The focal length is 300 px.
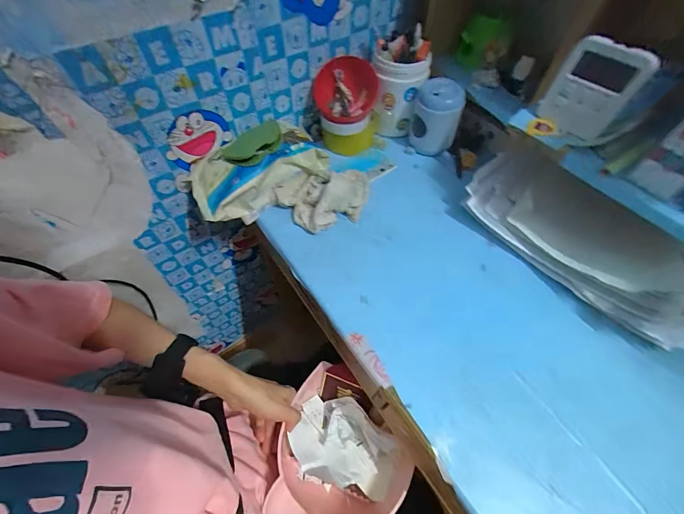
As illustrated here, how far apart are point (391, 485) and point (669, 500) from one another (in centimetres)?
29.3

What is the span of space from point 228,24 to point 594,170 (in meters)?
0.446

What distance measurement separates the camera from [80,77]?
325mm

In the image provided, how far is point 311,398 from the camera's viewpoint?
495mm

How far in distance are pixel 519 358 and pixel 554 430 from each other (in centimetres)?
7.8

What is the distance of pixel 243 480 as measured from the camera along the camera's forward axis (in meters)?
0.367

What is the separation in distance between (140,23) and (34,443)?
381 mm

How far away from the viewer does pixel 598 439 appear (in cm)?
32.0

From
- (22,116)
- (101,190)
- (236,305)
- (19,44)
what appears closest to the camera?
(19,44)

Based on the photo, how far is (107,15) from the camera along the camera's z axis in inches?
11.87

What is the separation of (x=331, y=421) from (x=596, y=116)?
51.3cm

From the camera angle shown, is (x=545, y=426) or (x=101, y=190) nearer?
(x=545, y=426)

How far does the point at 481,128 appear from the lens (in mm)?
546

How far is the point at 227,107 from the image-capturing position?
0.437 metres

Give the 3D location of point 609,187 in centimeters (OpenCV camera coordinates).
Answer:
(27.8, -7.2, 31.6)

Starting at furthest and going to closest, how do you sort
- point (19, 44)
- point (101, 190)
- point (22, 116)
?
point (101, 190) > point (22, 116) > point (19, 44)

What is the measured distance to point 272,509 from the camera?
354 millimetres

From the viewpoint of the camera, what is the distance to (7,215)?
0.373 metres

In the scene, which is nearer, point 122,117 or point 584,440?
point 584,440

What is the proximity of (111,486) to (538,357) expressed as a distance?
426 mm

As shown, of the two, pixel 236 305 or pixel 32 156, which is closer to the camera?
pixel 32 156

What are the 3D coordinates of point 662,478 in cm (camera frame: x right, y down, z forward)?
(31.4, 21.7, 29.8)

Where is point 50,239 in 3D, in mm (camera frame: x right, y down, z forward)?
(-400, -24, 418)
